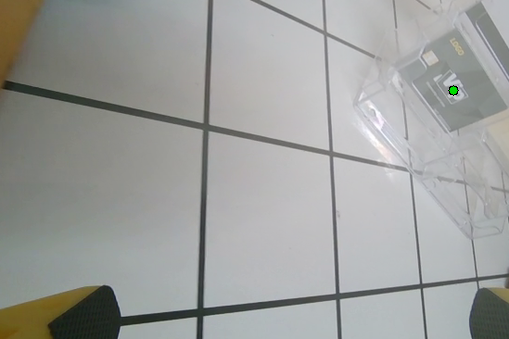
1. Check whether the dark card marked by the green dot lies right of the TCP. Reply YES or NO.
YES
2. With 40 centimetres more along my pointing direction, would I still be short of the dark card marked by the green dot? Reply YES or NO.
NO
